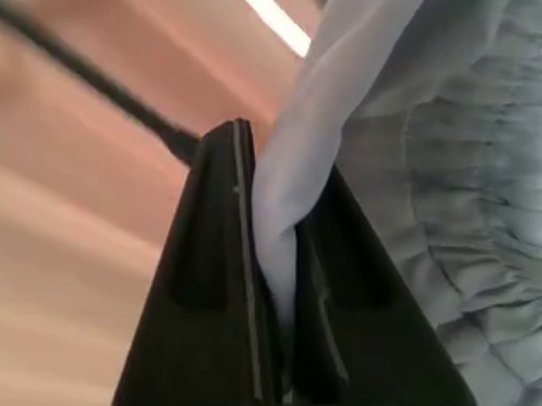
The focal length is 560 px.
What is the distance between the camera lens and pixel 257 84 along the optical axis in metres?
0.828

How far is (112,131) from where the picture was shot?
786 mm

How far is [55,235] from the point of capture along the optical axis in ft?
2.869

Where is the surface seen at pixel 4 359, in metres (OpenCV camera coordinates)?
(-0.518, 0.303, 1.040)

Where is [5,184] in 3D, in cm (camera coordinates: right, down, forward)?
(-37.1, -2.5, 73.8)

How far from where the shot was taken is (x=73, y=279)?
96.7 centimetres

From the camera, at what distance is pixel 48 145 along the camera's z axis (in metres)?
0.737

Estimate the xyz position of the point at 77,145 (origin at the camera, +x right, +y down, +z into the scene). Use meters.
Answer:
(-0.279, -0.082, 0.767)

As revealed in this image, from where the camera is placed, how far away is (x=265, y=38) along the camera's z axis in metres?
0.753

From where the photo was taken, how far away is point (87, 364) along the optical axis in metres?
1.177

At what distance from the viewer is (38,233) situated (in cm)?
85.7

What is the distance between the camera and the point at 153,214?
921 millimetres
